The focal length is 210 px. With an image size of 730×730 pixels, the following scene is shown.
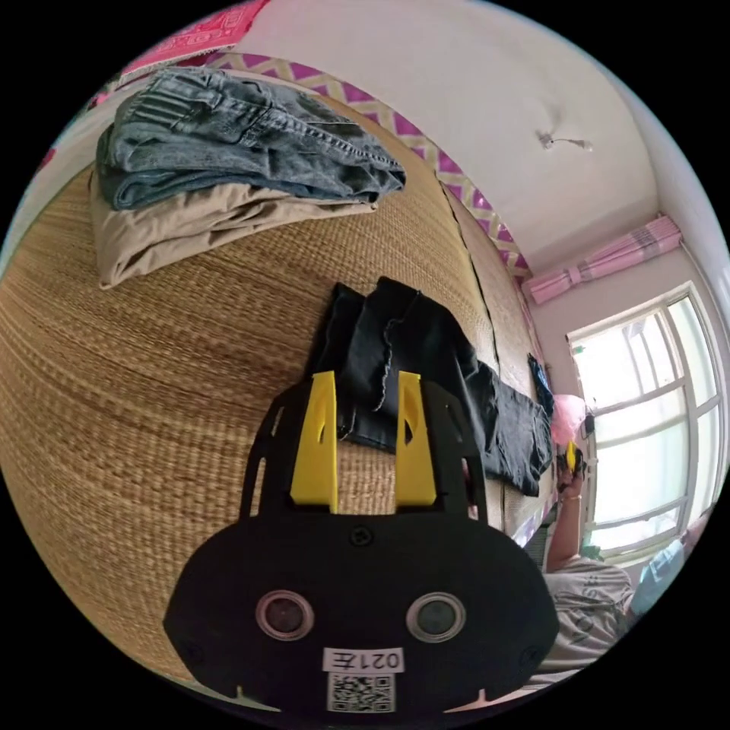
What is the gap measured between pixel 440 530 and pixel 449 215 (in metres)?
1.07

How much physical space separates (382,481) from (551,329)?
2267 millimetres

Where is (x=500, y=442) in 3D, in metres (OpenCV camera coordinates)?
(0.292, 0.163, 0.402)

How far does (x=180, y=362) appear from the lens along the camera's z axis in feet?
0.40

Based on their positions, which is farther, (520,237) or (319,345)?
(520,237)

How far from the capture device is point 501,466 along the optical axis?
38.0 cm

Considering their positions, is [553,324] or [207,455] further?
[553,324]

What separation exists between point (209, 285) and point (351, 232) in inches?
8.73

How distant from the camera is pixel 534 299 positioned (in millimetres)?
1704

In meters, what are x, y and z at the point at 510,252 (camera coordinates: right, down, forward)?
(1.397, -1.152, 1.635)

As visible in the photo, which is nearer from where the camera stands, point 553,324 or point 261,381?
point 261,381

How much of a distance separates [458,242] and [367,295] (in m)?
0.62

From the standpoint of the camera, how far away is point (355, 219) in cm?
29.8

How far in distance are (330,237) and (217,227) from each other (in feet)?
0.48

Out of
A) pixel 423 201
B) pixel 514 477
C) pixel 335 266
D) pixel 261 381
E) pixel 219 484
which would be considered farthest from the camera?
pixel 423 201

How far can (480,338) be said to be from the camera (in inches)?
18.41

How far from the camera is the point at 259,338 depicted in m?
0.17

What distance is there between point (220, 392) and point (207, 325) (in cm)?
5.7

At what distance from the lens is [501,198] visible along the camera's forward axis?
1203 mm

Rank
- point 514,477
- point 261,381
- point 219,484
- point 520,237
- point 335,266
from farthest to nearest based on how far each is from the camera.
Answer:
1. point 520,237
2. point 514,477
3. point 335,266
4. point 261,381
5. point 219,484

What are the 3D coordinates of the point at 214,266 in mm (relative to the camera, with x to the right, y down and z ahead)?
(-143, -94, 152)

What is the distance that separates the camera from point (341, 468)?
0.18 meters

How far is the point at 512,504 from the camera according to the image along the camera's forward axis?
431 mm
